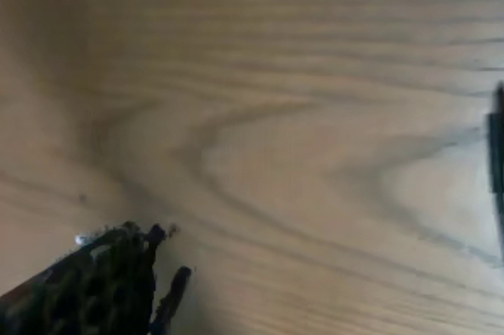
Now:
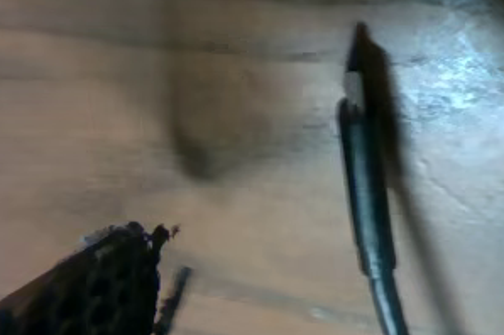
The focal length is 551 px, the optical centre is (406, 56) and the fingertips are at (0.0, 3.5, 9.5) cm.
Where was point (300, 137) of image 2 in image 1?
[468, 135]
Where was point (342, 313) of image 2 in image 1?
[480, 252]
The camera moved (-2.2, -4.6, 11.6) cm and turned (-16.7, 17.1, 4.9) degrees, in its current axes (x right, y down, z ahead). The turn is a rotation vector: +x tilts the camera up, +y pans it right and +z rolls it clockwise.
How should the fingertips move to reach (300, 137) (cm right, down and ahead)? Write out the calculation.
Match in image 1: (468, 135)
Lens distortion: small
With the camera's turn undone = (468, 135) rotated by (16.7, -17.1, -4.9) degrees = (301, -26)
Shift in y = -26 − 137 = -163 px
Pixels from centre = -26 − 56 = -82 px
Depth = (focal length × move down − pixels from centre × move ahead) ÷ shift = (551 × (-4.6) − (-82) × 11.6) ÷ (-163) = (-2534.6 − (-951.2)) ÷ (-163) = -1583.4 ÷ (-163) = 9.7 cm
Right of the camera = (x − centre x) × depth ÷ focal length = (300 − 406) × 9.7 ÷ 551 = -1.9 cm
Down from the camera = (y − centre y) × depth ÷ focal length = (137 − 56) × 9.7 ÷ 551 = 1.4 cm
Offset = (right, down, depth) − fingertips = (-1.9, 1.4, 9.7) − (0.0, 3.5, 9.5) = (-1.9, -2.1, 0.2) cm
Between the fingers? maybe
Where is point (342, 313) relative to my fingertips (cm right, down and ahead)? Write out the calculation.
Match in image 1: (480, 252)
Lens distortion: small
With the camera's turn undone = (480, 252) rotated by (16.7, -17.1, -4.9) degrees = (323, 83)
Shift in y = 83 − 313 = -230 px
Pixels from centre = 83 − 56 = 27 px
Depth = (focal length × move down − pixels from centre × move ahead) ÷ shift = (551 × (-4.6) − 27 × 11.6) ÷ (-230) = (-2534.6 − 313.2) ÷ (-230) = -2847.8 ÷ (-230) = 12.4 cm
Right of the camera = (x − centre x) × depth ÷ focal length = (342 − 406) × 12.4 ÷ 551 = -1.4 cm
Down from the camera = (y − centre y) × depth ÷ focal length = (313 − 56) × 12.4 ÷ 551 = 5.8 cm
Offset = (right, down, depth) − fingertips = (-1.4, 5.8, 12.4) − (0.0, 3.5, 9.5) = (-1.4, 2.3, 2.9) cm
Between the fingers? no
